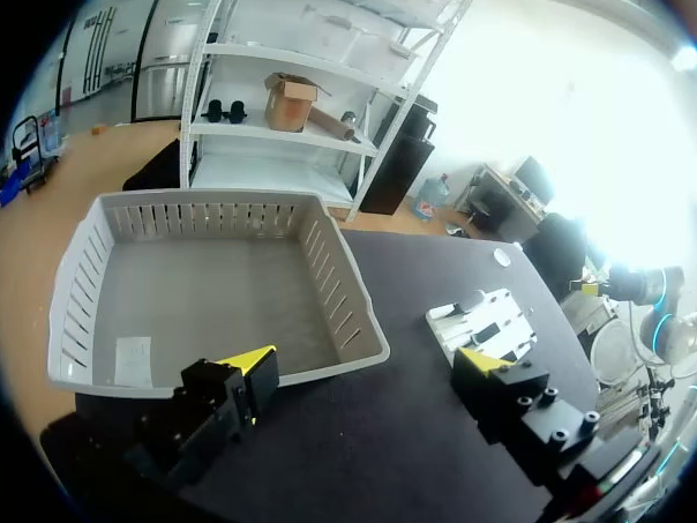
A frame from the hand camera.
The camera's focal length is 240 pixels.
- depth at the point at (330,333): 28.6 cm
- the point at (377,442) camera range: 20.4 cm
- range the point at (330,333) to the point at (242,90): 157.1 cm
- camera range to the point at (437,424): 23.6 cm
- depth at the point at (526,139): 209.2 cm
